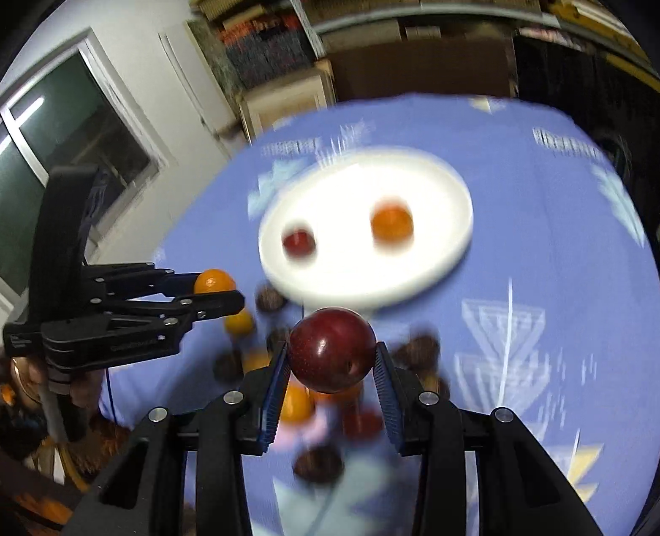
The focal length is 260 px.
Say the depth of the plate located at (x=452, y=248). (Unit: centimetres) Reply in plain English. Maybe 22 centimetres.
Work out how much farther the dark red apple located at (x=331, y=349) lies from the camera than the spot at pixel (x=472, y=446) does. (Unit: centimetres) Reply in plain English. 5 centimetres.
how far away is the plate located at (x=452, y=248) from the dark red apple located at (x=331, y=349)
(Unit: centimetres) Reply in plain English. Close to 17 centimetres.
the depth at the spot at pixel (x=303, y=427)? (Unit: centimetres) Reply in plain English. Around 20 centimetres.
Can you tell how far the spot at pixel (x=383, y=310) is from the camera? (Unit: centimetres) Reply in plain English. 24 centimetres from the camera.
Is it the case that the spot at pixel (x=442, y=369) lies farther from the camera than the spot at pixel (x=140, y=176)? Nope
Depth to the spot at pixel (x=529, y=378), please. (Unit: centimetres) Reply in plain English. Estimated at 15 centimetres.
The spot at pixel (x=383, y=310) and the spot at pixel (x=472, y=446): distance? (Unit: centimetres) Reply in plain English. Close to 19 centimetres.
